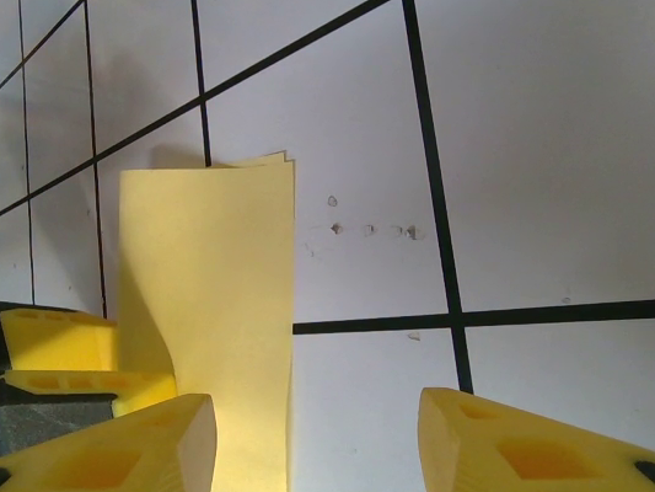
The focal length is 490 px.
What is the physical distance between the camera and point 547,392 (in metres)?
0.122

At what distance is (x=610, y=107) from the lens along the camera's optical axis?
11.3 centimetres

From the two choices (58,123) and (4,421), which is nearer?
(4,421)

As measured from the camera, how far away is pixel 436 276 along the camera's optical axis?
0.458 ft

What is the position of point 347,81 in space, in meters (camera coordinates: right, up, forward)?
(0.006, 0.054, 0.159)

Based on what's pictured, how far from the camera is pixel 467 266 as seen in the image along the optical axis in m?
0.134

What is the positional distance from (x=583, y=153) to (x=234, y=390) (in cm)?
14.7

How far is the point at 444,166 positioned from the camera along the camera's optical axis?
5.44 inches

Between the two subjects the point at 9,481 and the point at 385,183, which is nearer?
the point at 9,481

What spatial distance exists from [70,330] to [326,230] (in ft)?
0.452

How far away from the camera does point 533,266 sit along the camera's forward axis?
0.124m

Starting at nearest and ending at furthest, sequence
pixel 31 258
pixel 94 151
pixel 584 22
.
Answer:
1. pixel 584 22
2. pixel 94 151
3. pixel 31 258

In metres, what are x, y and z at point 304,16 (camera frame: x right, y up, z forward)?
(-0.008, 0.082, 0.170)

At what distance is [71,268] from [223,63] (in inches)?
6.55

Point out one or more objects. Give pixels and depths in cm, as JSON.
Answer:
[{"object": "strip", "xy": [207, 283], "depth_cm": 20.2}]

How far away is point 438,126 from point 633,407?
3.30 inches

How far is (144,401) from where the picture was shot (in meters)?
0.173

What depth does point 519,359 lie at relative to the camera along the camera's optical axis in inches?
4.96
